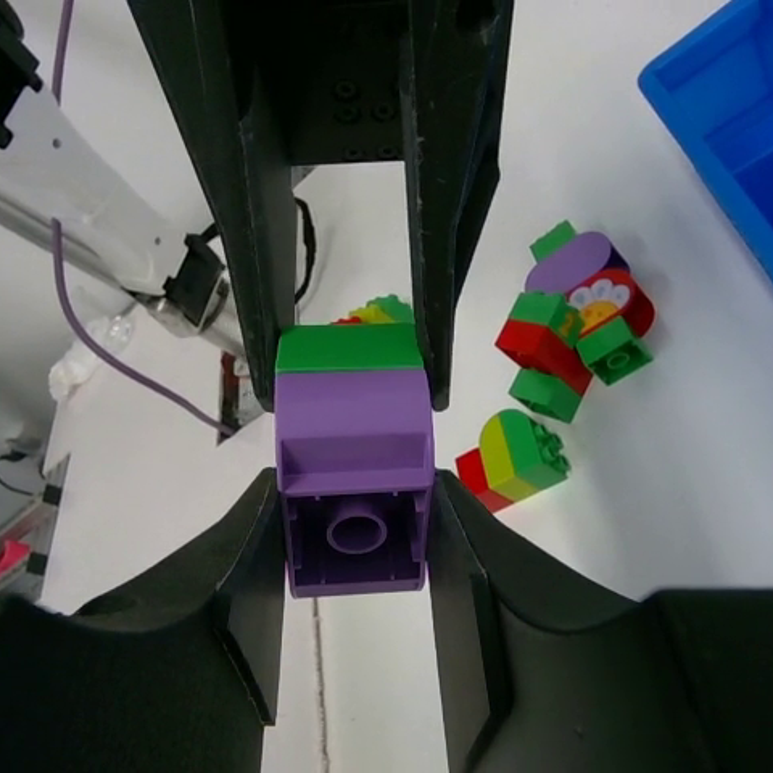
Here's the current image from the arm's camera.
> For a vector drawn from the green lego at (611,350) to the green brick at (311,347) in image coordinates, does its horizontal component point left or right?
left
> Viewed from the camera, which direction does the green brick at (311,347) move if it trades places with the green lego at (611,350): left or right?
right
